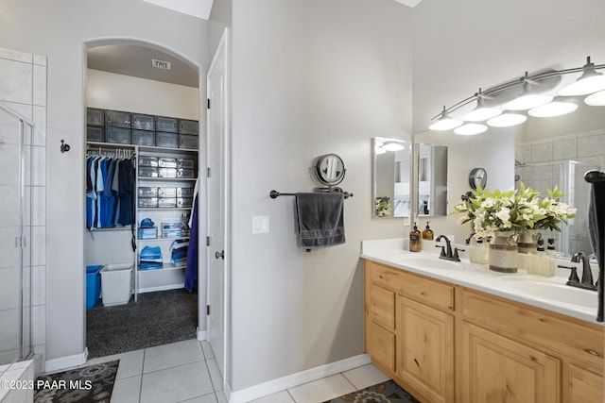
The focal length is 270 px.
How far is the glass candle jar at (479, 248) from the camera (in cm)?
185.4
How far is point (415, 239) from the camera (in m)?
2.334
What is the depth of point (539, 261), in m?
1.556
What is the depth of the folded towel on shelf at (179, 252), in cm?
401.6
